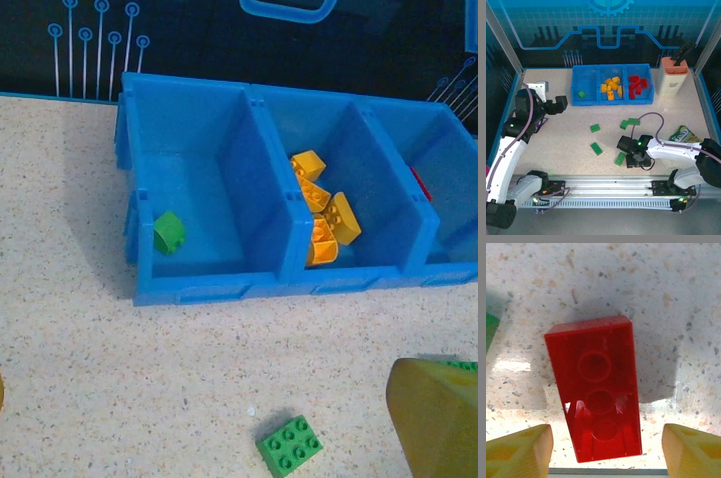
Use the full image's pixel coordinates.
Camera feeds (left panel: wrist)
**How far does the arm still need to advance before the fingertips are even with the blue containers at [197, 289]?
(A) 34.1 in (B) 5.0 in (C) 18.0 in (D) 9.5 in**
(D) 9.5 in

